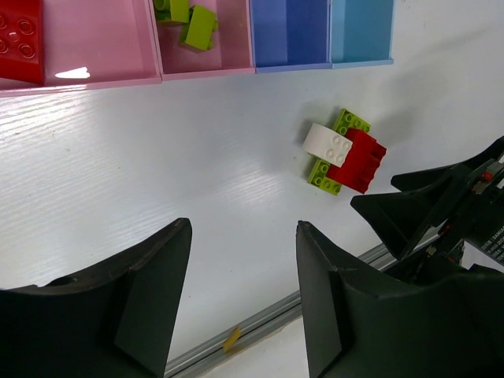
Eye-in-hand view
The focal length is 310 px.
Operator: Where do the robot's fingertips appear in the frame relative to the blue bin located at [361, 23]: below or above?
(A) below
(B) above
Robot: (A) below
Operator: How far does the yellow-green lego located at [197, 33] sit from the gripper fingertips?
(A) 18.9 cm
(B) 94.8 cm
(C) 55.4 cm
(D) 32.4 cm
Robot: (A) 18.9 cm
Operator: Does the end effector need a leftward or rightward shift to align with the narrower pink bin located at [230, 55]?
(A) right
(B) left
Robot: (B) left
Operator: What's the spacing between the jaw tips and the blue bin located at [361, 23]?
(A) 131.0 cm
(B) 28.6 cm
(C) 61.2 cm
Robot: (B) 28.6 cm
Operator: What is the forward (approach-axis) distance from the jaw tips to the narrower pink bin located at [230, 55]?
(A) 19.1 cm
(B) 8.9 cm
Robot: (A) 19.1 cm
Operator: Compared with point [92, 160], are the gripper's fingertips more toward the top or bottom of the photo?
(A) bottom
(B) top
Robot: (A) bottom
